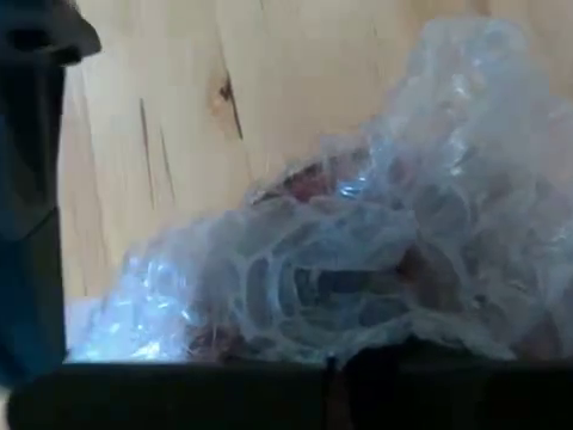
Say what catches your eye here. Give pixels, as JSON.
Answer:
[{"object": "wrap", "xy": [396, 239]}]

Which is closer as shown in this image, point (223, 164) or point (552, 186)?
point (552, 186)

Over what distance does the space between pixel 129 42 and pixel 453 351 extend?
0.238 meters

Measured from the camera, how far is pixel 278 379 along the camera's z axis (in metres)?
0.033

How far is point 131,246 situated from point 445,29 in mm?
190

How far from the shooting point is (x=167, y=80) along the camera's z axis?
0.216m

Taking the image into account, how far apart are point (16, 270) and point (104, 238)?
0.492 ft

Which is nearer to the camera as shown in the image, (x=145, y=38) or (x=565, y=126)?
(x=565, y=126)

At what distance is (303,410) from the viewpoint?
0.035 m

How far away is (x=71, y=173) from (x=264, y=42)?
13.3cm

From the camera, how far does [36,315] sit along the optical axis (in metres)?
0.079

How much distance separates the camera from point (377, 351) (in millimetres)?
65

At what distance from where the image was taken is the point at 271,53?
20.0cm

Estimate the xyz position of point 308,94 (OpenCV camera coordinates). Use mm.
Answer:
(11, -59, 192)

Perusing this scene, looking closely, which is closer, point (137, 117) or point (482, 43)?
point (482, 43)

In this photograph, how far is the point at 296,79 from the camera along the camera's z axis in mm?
195

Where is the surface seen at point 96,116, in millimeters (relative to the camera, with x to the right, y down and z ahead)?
(-110, -57, 227)

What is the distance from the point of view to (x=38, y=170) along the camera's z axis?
8.0 centimetres
